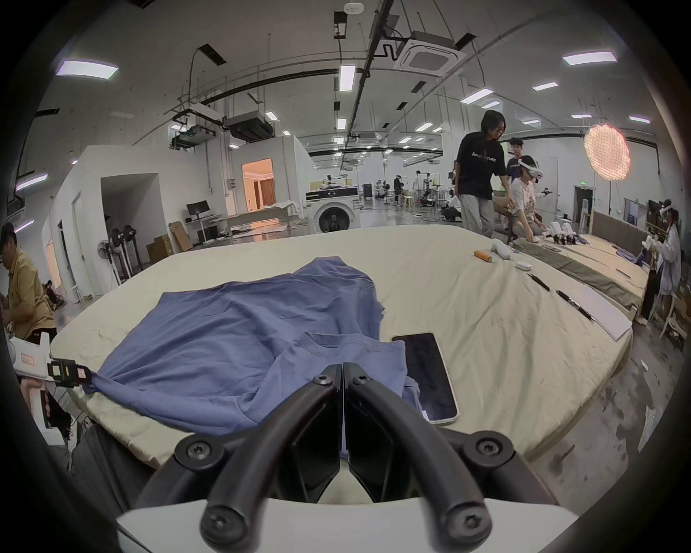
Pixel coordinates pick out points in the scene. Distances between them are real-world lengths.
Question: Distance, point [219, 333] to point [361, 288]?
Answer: Approximately 308 mm.

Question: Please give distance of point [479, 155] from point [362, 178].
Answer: Around 7253 mm.

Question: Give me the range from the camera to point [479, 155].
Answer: Somewhere near 1346 mm.

